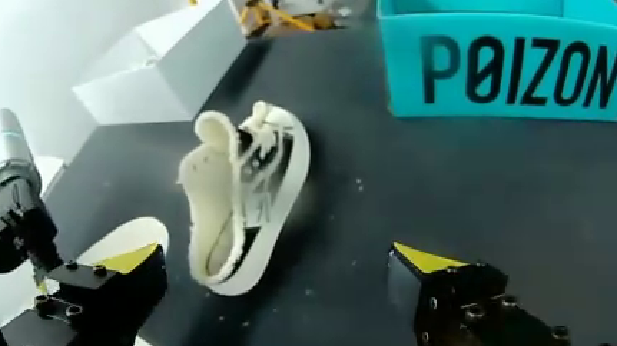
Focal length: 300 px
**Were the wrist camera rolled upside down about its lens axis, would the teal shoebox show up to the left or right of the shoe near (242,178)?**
left

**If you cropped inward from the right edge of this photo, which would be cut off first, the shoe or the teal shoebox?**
the teal shoebox

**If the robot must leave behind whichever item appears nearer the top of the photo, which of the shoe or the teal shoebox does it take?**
the shoe

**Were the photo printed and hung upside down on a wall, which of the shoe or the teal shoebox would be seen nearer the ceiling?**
the shoe

